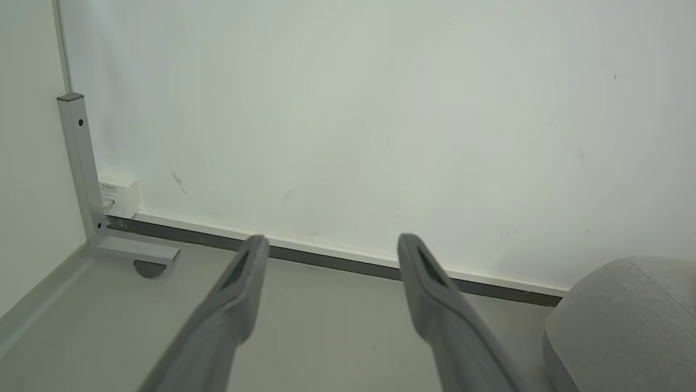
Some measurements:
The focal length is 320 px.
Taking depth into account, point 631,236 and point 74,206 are 51.1 in apart.
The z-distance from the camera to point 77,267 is 25.7 in.
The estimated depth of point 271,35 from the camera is 24.9 in.
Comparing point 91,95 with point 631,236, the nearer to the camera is point 91,95.
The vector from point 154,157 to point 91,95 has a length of 7.0 in.
